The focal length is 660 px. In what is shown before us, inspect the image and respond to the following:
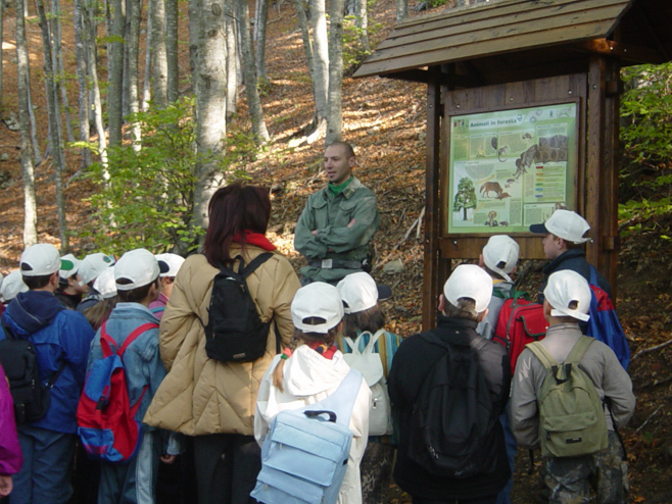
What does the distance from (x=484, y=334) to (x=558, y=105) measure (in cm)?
186

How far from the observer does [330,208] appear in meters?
5.77

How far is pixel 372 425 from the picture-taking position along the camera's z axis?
3.58 meters

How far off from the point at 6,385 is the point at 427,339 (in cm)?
241

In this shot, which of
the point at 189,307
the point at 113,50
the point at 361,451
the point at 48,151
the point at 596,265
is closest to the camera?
the point at 361,451

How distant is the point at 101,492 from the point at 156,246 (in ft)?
12.8

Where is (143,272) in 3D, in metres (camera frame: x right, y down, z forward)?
(-1.25, 0.14, 4.30)

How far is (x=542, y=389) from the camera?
352 cm

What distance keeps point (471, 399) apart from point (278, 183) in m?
10.2

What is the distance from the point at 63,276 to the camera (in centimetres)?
551

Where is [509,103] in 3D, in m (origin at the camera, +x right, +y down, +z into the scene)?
(1.36, -1.17, 5.20)

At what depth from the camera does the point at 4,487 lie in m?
3.89

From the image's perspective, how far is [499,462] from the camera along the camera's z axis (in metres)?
3.49

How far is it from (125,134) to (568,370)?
908 inches

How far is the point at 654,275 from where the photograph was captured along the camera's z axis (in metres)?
7.28

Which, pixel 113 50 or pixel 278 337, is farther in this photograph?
pixel 113 50

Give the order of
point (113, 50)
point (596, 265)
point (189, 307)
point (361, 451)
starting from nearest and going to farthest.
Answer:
point (361, 451) < point (189, 307) < point (596, 265) < point (113, 50)

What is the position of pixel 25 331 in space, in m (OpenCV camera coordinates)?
(-1.96, 0.50, 4.18)

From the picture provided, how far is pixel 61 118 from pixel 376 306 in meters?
29.9

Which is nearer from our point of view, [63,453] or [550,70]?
[63,453]

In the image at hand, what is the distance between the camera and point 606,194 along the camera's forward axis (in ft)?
16.3

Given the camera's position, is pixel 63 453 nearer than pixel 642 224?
Yes

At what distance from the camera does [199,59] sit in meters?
7.35
